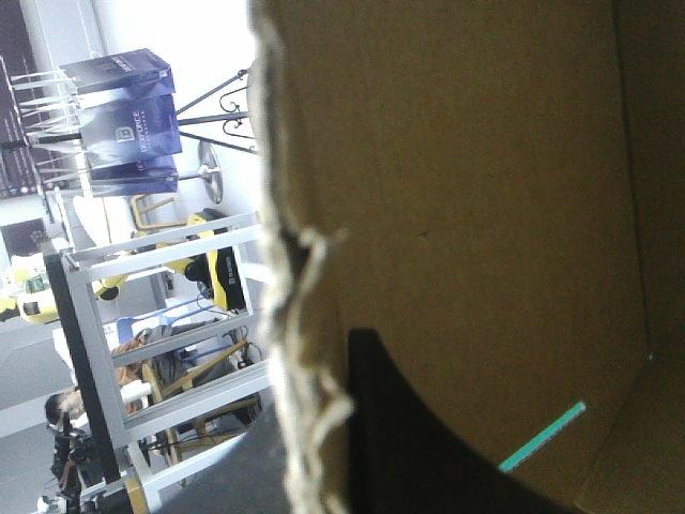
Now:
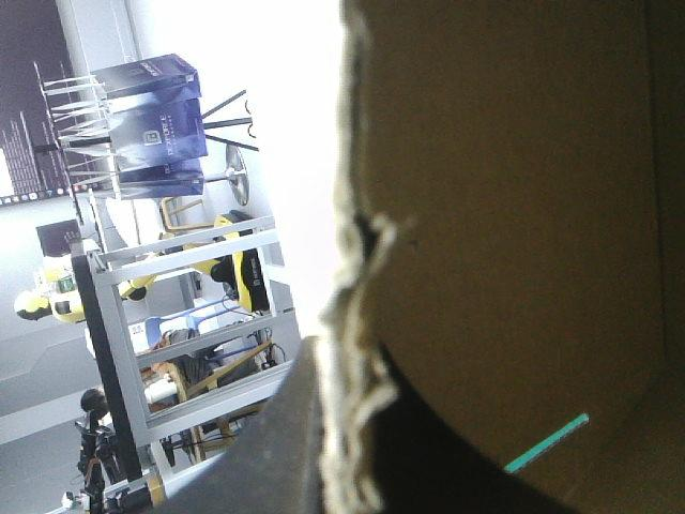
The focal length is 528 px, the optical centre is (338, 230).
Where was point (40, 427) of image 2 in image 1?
[6, 432]
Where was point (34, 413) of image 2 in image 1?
[1, 418]
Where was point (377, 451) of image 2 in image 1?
on the gripper
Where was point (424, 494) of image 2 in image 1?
on the gripper
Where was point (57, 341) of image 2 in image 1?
[23, 343]
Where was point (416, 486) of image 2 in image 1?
on the gripper
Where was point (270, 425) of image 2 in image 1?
on the gripper
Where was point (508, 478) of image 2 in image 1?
on the gripper
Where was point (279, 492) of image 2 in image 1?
on the gripper
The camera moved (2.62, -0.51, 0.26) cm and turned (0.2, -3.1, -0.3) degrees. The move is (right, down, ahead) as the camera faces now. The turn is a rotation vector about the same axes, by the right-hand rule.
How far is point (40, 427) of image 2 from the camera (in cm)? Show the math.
In image 1: (6, 432)
Lens distortion: small
Corrected for the turn = (6, 432) rotated by (-0.2, 3.1, 0.3) degrees = (43, 426)
Shift in x = 43 − 40 = 3 px, too small to triangulate
Estimated depth ≈ 372.0 cm
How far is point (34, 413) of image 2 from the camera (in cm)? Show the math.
In image 1: (1, 418)
Lens distortion: small
Corrected for the turn = (1, 418) rotated by (-0.2, 3.1, 0.3) degrees = (39, 412)
Shift in x = 39 − 34 = 5 px, too small to triangulate
Estimated depth ≈ 370.4 cm
